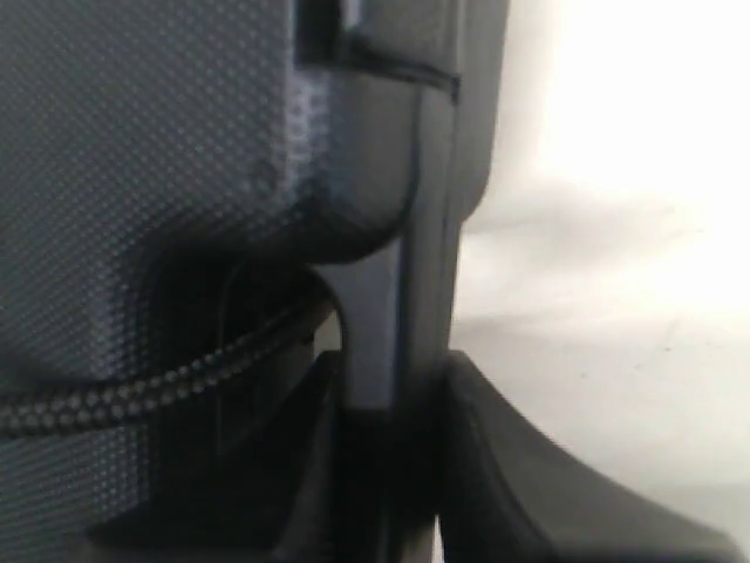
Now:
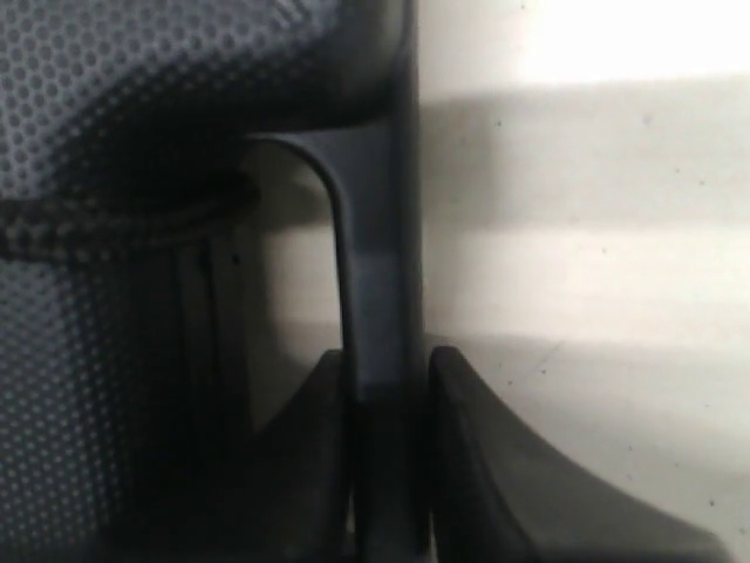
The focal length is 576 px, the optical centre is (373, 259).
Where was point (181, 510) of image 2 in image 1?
on the gripper
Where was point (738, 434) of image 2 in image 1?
out of view
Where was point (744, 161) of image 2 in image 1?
out of view
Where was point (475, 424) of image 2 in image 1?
on the gripper
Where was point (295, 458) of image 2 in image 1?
on the gripper
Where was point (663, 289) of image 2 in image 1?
out of view
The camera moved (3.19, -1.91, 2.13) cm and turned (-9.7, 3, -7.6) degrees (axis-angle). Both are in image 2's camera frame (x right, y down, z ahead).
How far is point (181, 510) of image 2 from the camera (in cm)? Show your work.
Match in image 1: it moves with the camera, so can't triangulate
Estimated depth ~ 6.0 cm
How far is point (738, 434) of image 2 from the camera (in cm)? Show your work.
Match in image 1: out of view, so can't triangulate
Estimated depth ~ 11.1 cm
